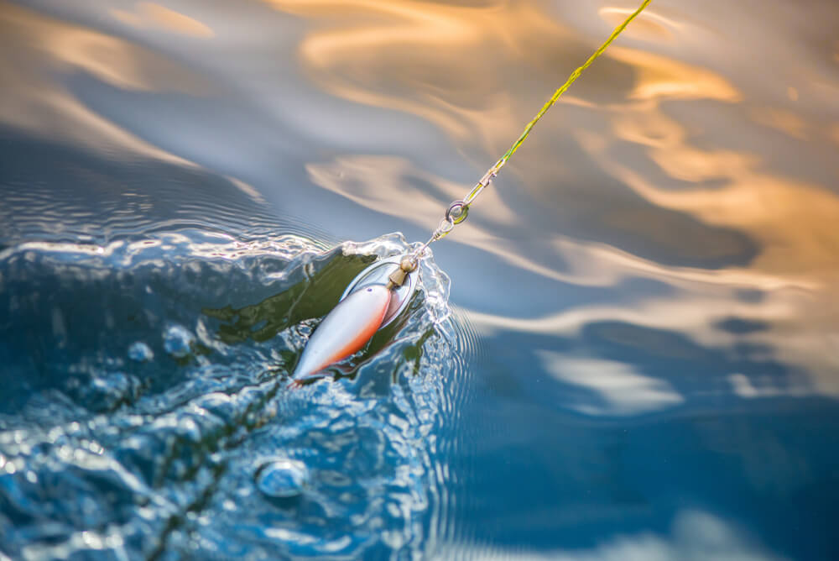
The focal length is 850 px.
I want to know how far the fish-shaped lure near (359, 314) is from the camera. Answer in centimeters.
29.1cm.
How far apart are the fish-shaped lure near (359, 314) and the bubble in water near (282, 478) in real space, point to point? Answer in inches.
~2.4in
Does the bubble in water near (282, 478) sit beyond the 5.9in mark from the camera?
yep
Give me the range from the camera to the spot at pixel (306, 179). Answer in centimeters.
Roughly 35.9cm.
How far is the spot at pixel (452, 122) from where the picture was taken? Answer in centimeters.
38.9cm from the camera.
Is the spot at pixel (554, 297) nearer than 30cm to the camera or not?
nope
